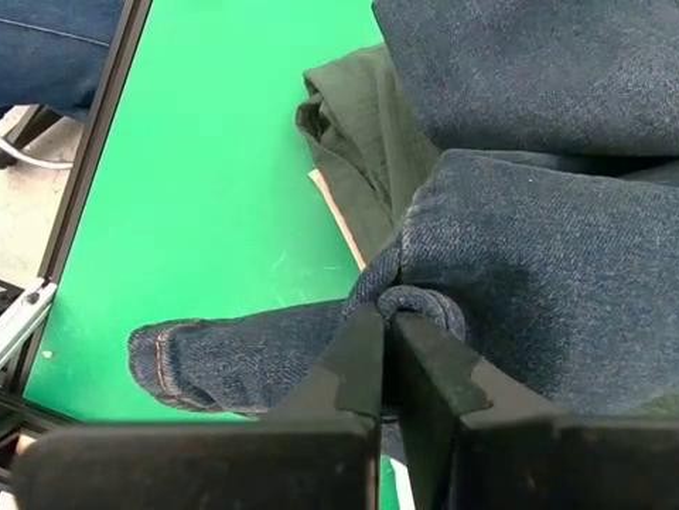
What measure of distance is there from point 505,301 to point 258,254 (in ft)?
0.937

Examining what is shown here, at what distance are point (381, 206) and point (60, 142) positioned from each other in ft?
3.343

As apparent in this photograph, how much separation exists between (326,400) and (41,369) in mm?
428

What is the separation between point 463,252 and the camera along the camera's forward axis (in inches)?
4.71

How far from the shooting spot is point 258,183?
0.380 meters

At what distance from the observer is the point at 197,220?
1.259 feet

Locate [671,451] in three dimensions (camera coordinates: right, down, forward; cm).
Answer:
(2.5, 1.5, 3.5)

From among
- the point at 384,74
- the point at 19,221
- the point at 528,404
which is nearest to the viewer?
the point at 528,404

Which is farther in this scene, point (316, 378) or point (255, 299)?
point (255, 299)

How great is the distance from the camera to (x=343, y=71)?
0.348 meters

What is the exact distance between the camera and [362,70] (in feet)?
1.131

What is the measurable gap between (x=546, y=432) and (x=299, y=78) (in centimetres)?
37.1

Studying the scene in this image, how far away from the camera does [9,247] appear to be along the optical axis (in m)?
1.106

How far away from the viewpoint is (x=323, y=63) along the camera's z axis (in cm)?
36.9

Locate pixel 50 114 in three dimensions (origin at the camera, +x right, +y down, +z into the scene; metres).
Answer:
(-0.646, -0.314, 1.009)

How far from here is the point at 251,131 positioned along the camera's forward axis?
0.377 meters

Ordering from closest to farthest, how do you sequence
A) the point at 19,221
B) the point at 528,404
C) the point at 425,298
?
1. the point at 528,404
2. the point at 425,298
3. the point at 19,221

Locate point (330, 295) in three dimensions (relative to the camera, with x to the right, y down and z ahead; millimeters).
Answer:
(-8, 34, 384)

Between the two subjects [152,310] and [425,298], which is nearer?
[425,298]

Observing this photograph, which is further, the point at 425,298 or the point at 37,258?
the point at 37,258

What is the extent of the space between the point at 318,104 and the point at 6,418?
36.0cm

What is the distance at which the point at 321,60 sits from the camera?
37.0 centimetres

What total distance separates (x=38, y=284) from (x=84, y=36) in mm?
276
